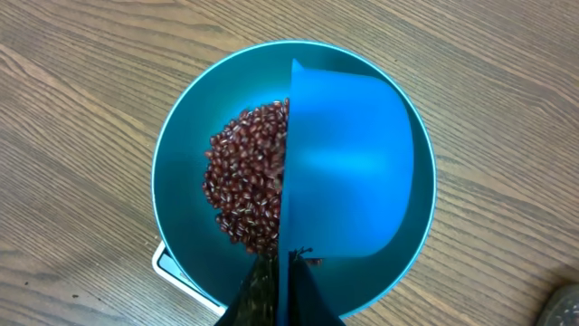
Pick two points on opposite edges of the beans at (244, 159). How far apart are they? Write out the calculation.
Actual span ≈ 9.6 cm
Edges: (238, 242), (248, 110)
Span in pixels = √((248 - 238)² + (242 - 110)²) = 132 px
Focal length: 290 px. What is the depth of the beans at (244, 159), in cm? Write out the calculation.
Distance = focal length × actual span / span in pixels = 290 × 9.6 / 132 = 21.1 cm
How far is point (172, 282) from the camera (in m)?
0.256
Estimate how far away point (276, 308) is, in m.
0.062
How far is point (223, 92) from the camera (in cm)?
19.5
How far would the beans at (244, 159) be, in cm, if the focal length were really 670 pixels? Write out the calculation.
Distance = focal length × actual span / span in pixels = 670 × 9.6 / 132 = 48.7 cm
